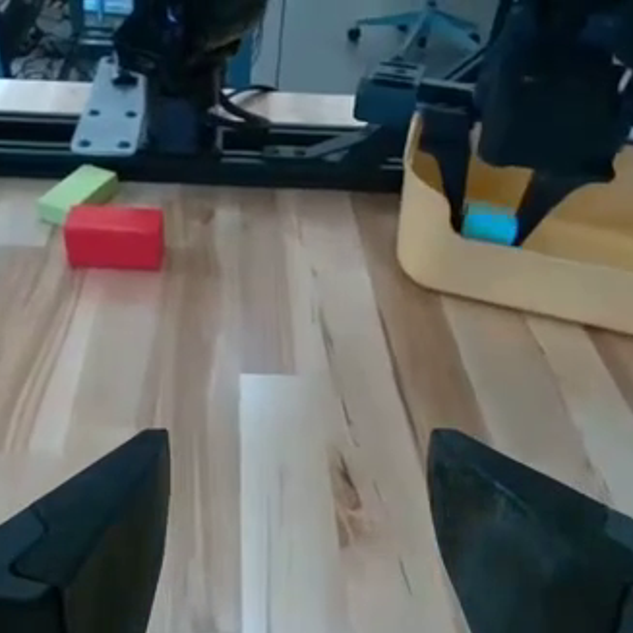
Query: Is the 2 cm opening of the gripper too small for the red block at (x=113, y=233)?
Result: yes
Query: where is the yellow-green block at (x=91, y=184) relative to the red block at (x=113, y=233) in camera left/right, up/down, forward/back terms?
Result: left by 2.9 cm, up by 4.7 cm, forward by 6.1 cm
